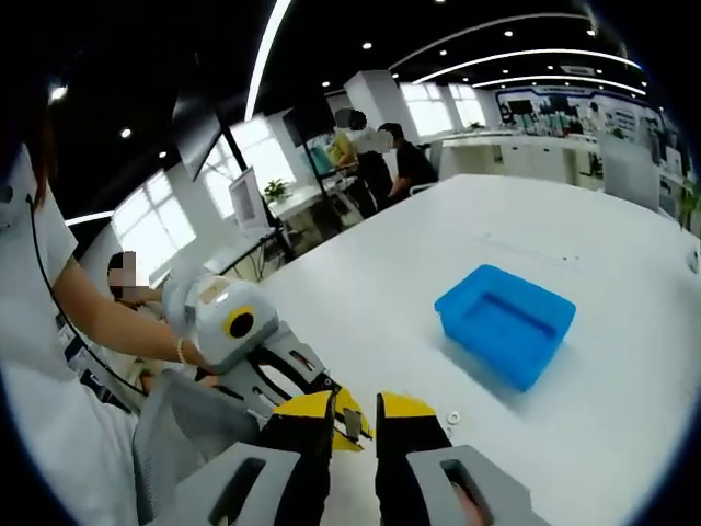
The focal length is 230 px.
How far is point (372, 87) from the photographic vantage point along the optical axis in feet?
9.61

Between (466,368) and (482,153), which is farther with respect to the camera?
(482,153)

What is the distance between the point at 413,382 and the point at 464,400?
7.1 centimetres

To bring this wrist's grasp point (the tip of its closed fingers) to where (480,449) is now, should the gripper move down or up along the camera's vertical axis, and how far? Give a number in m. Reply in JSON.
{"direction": "down", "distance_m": 0.109}

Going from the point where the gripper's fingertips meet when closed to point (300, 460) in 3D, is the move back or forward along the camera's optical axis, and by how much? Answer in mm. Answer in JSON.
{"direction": "back", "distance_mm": 76}

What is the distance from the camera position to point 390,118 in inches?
130.79

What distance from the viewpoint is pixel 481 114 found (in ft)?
14.48

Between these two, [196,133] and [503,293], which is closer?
[503,293]

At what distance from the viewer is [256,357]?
0.620ft

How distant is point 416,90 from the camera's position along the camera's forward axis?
12.648ft

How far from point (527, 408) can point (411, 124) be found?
4683 mm

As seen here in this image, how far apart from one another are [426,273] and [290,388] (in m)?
0.33

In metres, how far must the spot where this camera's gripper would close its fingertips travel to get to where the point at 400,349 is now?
0.21

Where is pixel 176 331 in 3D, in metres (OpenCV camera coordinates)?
(-0.131, 0.037, 0.133)

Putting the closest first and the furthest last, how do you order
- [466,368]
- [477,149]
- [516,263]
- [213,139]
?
[466,368]
[516,263]
[213,139]
[477,149]

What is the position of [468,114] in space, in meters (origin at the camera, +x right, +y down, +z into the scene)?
(3.024, -4.389, 4.371)

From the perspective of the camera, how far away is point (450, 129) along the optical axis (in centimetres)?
447.8

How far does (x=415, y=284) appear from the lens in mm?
431

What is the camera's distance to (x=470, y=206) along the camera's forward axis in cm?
64.1

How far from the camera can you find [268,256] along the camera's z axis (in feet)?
7.35

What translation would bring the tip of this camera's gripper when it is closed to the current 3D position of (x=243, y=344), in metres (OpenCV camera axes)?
(-0.091, -0.012, 0.039)

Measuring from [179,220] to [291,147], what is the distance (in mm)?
2544

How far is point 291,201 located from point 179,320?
260.2 centimetres

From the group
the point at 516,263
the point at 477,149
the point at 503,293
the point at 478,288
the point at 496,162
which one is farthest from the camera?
the point at 496,162

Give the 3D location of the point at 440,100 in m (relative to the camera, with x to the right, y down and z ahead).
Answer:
(2.151, -4.450, 4.107)

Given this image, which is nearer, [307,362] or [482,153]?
[307,362]
